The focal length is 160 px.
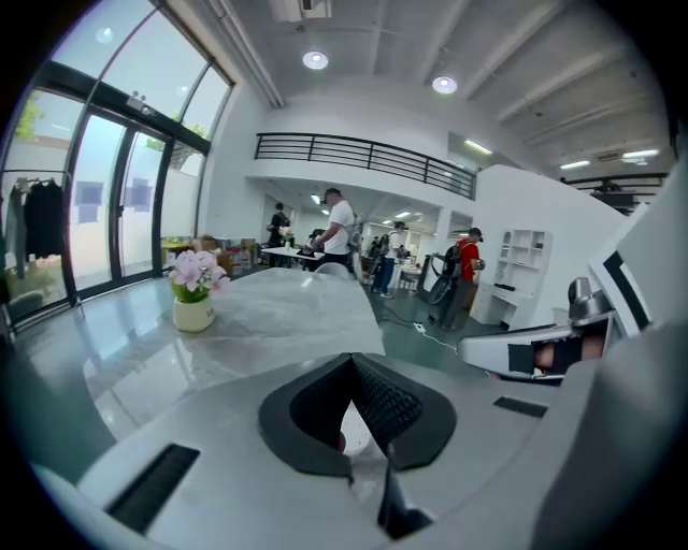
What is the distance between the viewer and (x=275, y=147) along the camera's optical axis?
11.194ft

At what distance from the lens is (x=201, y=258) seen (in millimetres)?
328

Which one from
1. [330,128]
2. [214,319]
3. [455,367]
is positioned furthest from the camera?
[330,128]

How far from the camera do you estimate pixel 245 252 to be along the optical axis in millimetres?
3312

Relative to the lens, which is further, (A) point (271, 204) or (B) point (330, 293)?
(A) point (271, 204)

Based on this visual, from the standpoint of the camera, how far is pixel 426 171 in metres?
3.57

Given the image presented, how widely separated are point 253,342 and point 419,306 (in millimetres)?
3178

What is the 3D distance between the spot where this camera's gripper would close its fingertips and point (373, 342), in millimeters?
373

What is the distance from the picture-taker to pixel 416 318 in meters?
2.42

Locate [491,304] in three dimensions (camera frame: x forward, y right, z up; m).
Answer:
(2.366, 2.617, -0.551)

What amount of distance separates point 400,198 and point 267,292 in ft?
14.04

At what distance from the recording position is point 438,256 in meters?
3.20

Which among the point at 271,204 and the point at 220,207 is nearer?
the point at 220,207

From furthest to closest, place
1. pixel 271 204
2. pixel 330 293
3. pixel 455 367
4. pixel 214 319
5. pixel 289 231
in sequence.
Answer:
pixel 271 204 > pixel 289 231 > pixel 455 367 > pixel 330 293 > pixel 214 319

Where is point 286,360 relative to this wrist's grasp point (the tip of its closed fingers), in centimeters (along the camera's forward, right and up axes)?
(21.2, -14.3, -13.7)

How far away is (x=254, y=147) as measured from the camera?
3.31 m

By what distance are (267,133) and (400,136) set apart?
11.554 ft

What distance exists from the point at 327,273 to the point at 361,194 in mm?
3654

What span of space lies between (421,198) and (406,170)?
2.730ft

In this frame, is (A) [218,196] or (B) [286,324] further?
(A) [218,196]

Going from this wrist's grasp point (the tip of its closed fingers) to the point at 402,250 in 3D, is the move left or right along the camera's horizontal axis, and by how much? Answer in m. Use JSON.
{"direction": "right", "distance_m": 1.063}

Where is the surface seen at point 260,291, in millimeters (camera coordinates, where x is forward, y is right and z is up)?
(655, -377, -75)

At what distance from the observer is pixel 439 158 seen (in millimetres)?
3513

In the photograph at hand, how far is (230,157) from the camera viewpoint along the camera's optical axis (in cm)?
269.9

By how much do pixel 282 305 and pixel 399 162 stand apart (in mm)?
4447

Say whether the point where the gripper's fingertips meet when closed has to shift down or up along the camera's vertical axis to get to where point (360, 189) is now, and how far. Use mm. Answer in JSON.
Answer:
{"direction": "up", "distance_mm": 2176}

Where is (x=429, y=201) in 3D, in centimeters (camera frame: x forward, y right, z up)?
(361.3, 203.4, 182.3)
